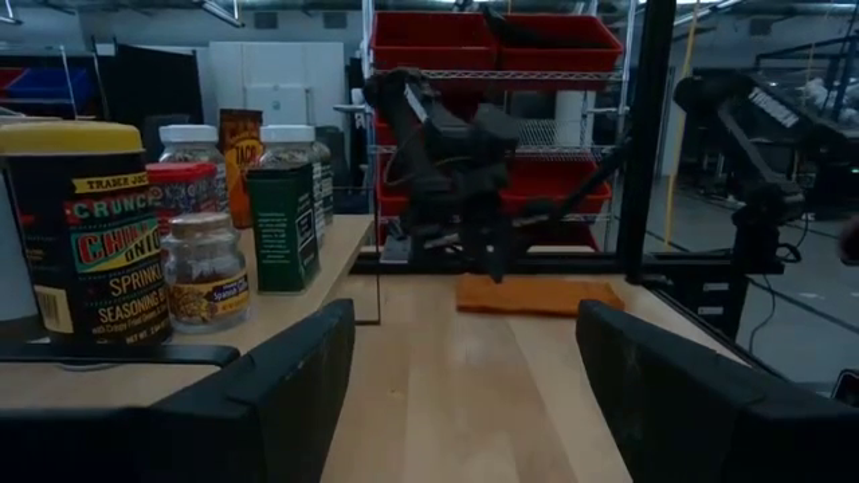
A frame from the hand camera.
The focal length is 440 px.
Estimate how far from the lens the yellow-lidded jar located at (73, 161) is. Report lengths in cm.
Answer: 18.2 cm
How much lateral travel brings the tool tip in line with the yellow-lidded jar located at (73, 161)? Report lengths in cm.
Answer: Left by 16.3 cm
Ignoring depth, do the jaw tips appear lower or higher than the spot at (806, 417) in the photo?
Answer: Higher
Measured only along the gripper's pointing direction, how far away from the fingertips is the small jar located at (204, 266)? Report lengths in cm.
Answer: 11.0 cm
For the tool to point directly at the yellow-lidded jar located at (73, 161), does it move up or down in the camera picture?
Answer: Up
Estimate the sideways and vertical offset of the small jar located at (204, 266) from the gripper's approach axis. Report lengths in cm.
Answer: Left by 12.9 cm; down by 3.1 cm
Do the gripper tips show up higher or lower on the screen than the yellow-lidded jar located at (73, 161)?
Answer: Lower
